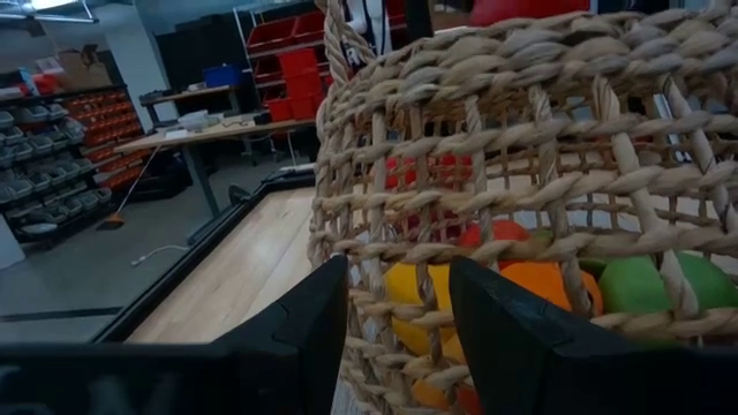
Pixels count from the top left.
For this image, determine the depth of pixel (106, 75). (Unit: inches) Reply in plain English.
From the viewpoint of this photo, pixel (106, 75) is 174.3 inches away.
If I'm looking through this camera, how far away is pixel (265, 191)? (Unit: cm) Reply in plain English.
Pixel (265, 191) appears at a camera distance of 79.8 centimetres.
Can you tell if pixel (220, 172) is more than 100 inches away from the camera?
yes
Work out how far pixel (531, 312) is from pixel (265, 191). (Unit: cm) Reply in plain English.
Straight-line distance, pixel (531, 312) to pixel (265, 191): 77.5 centimetres.
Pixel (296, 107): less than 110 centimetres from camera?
no
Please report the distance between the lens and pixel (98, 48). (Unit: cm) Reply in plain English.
From the lens, pixel (98, 48) is about 449.3 centimetres away.
